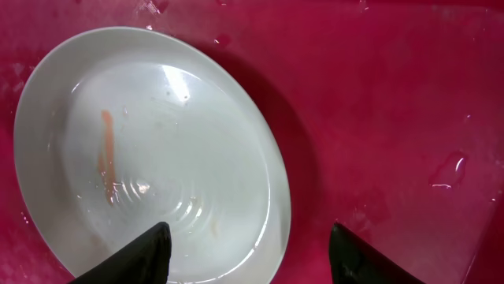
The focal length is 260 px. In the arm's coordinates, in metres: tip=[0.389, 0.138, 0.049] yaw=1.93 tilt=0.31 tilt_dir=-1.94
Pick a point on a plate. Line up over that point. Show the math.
Plate: pixel (146, 148)
Going straight down, the gripper lands at: (271, 183)
Gap right in the picture ~ -0.081 m
Gap up in the picture ~ 0.014 m
Picture right, in the arm's axes = (cos(yaw), sin(yaw)) = (cos(1.93), sin(1.93)) = (-0.352, 0.936)
Picture up, in the arm's axes = (-sin(yaw), cos(yaw)) = (-0.936, -0.352)
Move = gap right * picture right + gap up * picture up = -0.081 * (-0.352, 0.936) + 0.014 * (-0.936, -0.352) = (0.015, -0.081) m
New position = tip + move = (0.389, 0.138) + (0.015, -0.081) = (0.404, 0.057) m
Length of the move = sqrt(0.015**2 + (-0.081)**2) = 0.082 m
Already lined up (within 0.02 m)? 0.082 >= 0.02, so no
